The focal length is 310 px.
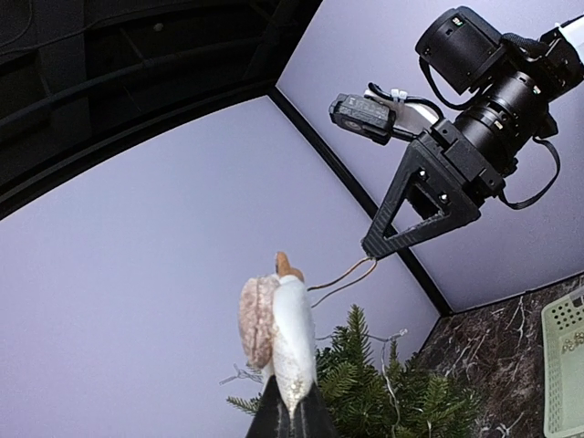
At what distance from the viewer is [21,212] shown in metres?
0.549

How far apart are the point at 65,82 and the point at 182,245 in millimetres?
1876

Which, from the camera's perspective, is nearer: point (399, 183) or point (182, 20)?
point (399, 183)

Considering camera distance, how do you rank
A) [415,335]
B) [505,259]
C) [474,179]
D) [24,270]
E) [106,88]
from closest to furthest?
[474,179] → [24,270] → [505,259] → [415,335] → [106,88]

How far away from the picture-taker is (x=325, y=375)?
11.28 inches

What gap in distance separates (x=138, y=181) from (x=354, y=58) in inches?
25.35

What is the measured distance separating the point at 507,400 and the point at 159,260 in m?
0.775

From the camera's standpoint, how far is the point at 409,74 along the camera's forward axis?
2.202ft

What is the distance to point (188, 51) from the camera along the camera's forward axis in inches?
83.27

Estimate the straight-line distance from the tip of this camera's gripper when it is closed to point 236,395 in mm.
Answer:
619

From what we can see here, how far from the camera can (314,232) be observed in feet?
2.821

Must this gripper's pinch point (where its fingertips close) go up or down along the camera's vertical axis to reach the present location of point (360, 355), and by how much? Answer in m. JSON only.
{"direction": "down", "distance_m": 0.076}

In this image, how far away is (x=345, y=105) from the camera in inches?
9.24

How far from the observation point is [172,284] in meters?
0.652

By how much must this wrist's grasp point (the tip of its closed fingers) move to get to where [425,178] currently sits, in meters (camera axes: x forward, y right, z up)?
(0.096, 0.090, 0.081)

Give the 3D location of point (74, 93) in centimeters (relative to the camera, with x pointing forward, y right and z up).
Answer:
(164.7, -139.9, 84.4)

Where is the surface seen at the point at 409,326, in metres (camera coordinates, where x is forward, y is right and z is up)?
(0.863, 0.379, -0.321)

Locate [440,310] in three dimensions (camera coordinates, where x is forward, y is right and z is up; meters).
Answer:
(0.931, 0.522, -0.303)

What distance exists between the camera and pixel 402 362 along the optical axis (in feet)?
2.631

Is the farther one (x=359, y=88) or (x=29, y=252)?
(x=359, y=88)

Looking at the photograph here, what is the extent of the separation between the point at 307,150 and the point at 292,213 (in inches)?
9.66

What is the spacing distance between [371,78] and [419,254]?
0.555m

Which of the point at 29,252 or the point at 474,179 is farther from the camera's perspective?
the point at 29,252

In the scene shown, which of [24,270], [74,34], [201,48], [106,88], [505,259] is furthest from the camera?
[106,88]

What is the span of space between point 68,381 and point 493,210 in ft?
3.476

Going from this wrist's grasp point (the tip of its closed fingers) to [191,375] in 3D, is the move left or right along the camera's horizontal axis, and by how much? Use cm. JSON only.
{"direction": "left", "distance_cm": 19.9}

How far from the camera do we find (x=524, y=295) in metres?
0.627
